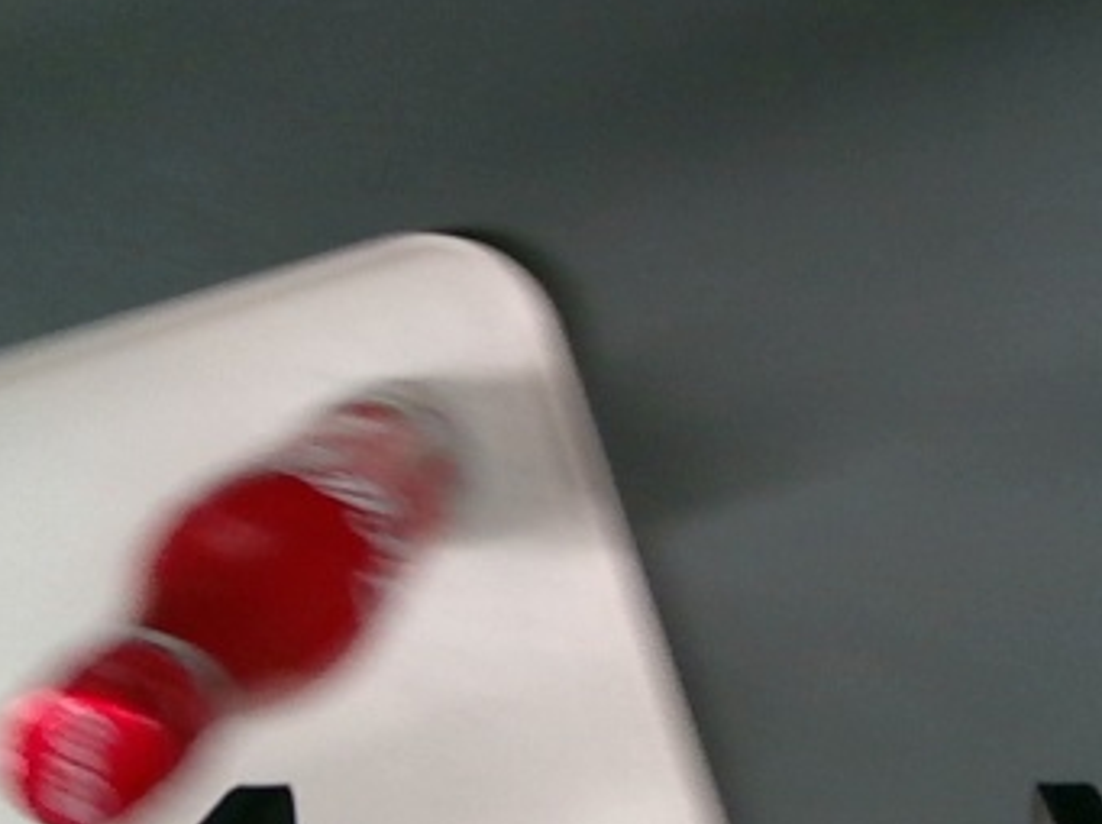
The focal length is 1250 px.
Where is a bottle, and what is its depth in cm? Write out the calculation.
Location: (266, 576)
Edges: (168, 525), (286, 690)
Apparent span = √((286 - 168)² + (690 - 525)²) = 203 px
Physical span ≈ 3.9 cm
Distance from the camera = focal length × physical span / apparent span = 1250 × 3.9 / 203 = 24.0 cm
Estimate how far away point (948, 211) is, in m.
0.355
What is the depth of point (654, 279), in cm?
35.5
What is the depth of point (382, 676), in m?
0.373
